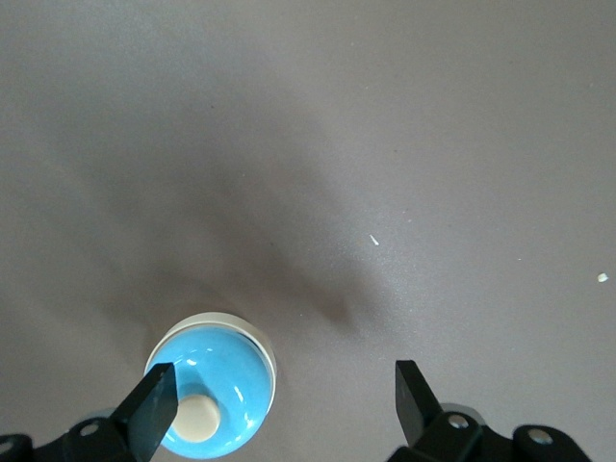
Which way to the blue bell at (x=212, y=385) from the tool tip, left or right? left
